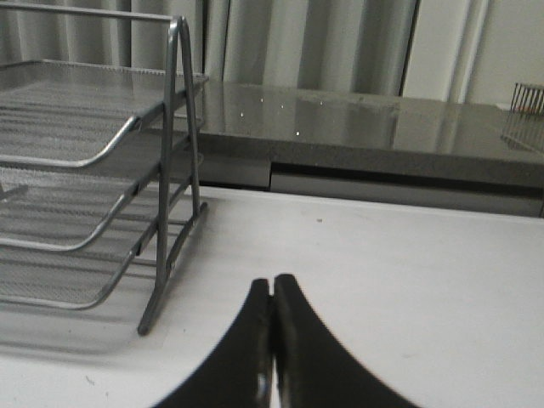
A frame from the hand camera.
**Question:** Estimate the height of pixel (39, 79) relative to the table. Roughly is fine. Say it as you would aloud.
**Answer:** One hundred sixty-nine millimetres

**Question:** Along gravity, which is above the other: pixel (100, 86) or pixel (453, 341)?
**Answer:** Pixel (100, 86)

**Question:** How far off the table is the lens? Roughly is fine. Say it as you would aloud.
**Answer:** Two hundred seventy-four millimetres

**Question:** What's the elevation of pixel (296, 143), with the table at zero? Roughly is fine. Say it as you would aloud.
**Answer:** Ninety-one millimetres

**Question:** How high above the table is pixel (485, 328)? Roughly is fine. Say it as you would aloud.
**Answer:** Zero millimetres

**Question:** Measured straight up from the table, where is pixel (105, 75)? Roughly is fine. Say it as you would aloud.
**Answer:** One hundred seventy-five millimetres

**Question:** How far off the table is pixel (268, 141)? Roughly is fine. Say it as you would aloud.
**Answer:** Ninety millimetres

